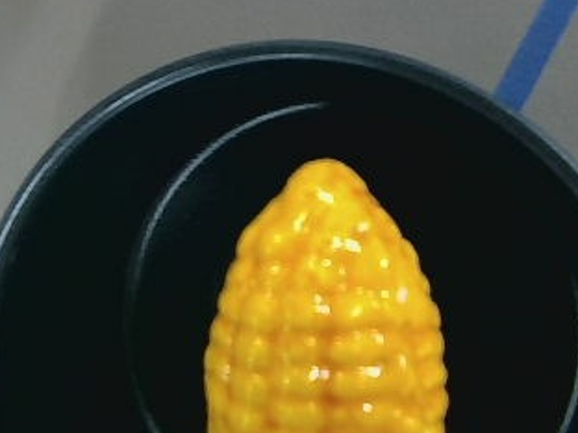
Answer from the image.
1. Say the depth of the surface at 345,145.
277 millimeters
2. Compute the depth of the surface at 141,413 in camera coordinates.
295 millimeters
3. Which sits further from the lens, the surface at 54,313 or the surface at 45,10?
the surface at 45,10
4. What distance separates the surface at 575,58 from the camera?
269 millimeters
5. If I'm looking through this camera, how far away is the surface at 8,150?
308 millimeters
6. How far off is the surface at 345,145 from the surface at 8,150?
125 millimeters
